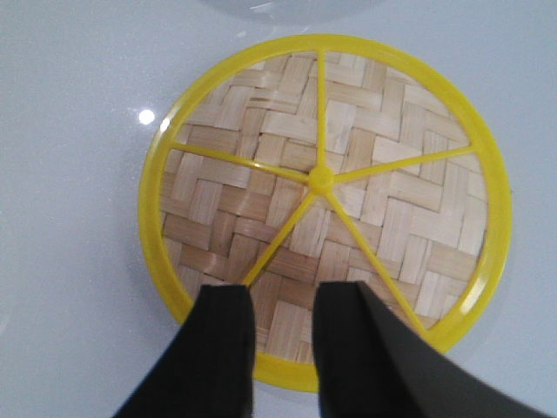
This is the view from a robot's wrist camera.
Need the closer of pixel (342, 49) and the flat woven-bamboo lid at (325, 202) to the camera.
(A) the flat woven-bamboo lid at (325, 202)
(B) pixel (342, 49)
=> (A)
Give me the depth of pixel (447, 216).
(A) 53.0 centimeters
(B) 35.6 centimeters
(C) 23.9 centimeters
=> (C)
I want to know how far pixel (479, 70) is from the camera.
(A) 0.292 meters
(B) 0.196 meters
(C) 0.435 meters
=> (A)
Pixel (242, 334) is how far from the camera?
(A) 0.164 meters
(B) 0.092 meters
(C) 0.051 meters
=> (B)
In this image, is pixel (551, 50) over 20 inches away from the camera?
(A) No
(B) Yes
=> (A)
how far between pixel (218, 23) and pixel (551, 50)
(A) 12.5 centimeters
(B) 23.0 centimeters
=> (B)
